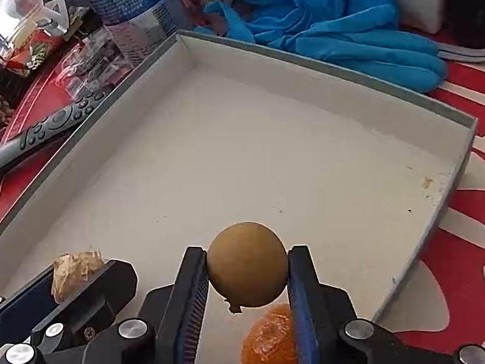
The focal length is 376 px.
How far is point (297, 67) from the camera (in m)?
0.203
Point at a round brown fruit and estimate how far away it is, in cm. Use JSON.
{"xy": [247, 274], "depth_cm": 10.8}
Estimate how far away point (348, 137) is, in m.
0.198
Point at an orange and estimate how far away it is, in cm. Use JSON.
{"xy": [272, 352], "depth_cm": 11.7}
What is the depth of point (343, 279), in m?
0.155
